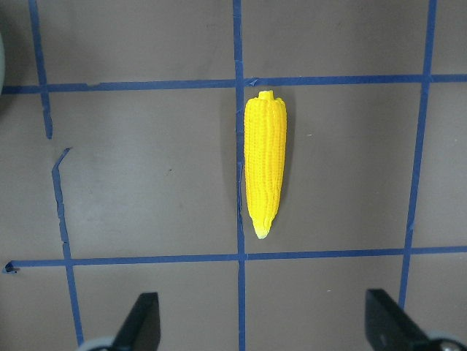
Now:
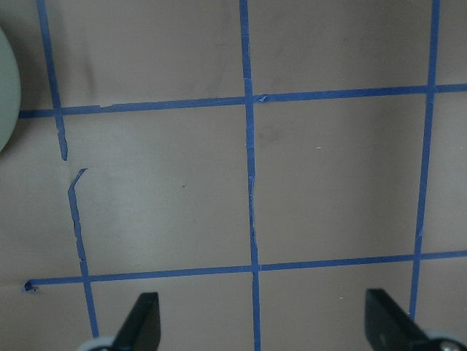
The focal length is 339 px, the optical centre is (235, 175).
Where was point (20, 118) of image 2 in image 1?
[4, 93]
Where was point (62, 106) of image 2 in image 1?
[48, 83]
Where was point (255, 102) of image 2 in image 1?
[246, 85]
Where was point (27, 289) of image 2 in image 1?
[8, 270]
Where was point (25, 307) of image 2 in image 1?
[5, 289]
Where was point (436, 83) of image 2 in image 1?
[432, 73]
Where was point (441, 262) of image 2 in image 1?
[431, 258]
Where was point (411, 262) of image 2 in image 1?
[401, 256]
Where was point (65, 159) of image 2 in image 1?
[49, 138]
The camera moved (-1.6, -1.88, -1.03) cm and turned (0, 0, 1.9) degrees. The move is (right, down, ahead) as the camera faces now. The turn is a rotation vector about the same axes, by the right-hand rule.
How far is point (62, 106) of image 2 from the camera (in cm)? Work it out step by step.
Match in image 1: (48, 83)
Lens distortion: small
With the camera's turn undone = (48, 83) rotated by (0, 0, -1.9) degrees = (45, 89)
Shift in x = 45 - 62 = -17 px
Pixels from centre = 45 - 235 = -190 px
Depth = (focal length · move right - pixels from centre · move ahead) / shift = (339 · (-1.6) - (-190) · (-1.03)) / (-17) = (-542.4 - 195.7) / (-17) = -738.1 / (-17) = 43.4 cm
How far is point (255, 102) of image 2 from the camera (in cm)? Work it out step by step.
Match in image 1: (246, 85)
Lens distortion: small
With the camera's turn undone = (246, 85) rotated by (0, 0, -1.9) degrees = (243, 85)
Shift in y = 85 - 102 = -17 px
Pixels from centre = 85 - 175 = -90 px
Depth = (focal length · move down - pixels from centre · move ahead) / shift = (339 · (-1.88) - (-90) · (-1.03)) / (-17) = (-637.32 - 92.7) / (-17) = -730.02 / (-17) = 42.9 cm
